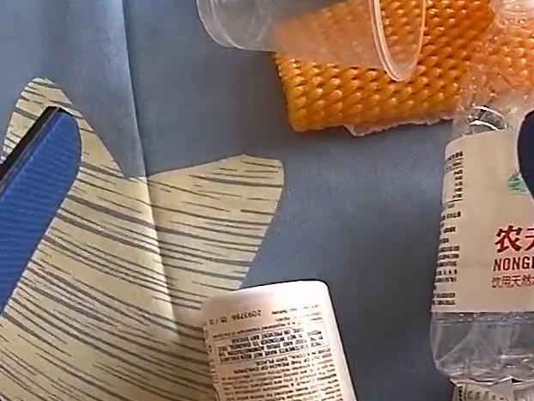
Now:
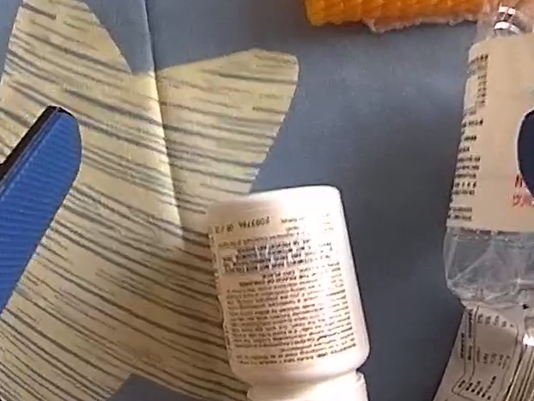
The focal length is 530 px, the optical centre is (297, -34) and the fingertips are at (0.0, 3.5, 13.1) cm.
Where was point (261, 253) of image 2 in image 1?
[254, 343]
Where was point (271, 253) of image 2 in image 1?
[264, 342]
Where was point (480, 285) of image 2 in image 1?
[467, 363]
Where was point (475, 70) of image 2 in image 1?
[451, 167]
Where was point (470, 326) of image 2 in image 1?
out of view
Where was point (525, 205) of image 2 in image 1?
[505, 286]
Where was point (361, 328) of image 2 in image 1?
out of view
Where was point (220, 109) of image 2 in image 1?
[210, 212]
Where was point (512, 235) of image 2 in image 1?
[495, 315]
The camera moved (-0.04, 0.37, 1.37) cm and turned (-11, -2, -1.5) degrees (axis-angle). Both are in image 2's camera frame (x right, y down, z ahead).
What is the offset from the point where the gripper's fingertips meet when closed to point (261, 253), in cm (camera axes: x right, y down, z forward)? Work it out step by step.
Match in image 1: (254, 343)
Lens distortion: too large to triangulate
Depth by eye: about 14.2 cm
Right of the camera: about -1.1 cm
Down from the camera: about 8.6 cm
From the fingertips = (right, down, depth) - fingertips = (-1.1, 8.6, 14.2) - (0.0, 3.5, 13.1) = (-1.1, 5.1, 1.1) cm
Between the fingers? no
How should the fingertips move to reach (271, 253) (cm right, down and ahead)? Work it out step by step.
Match in image 1: (264, 342)
Lens distortion: too large to triangulate
Depth by eye: about 14.1 cm
Right of the camera: about -0.8 cm
Down from the camera: about 8.5 cm
From the fingertips = (right, down, depth) - fingertips = (-0.8, 8.5, 14.1) - (0.0, 3.5, 13.1) = (-0.8, 5.0, 1.0) cm
Between the fingers? no
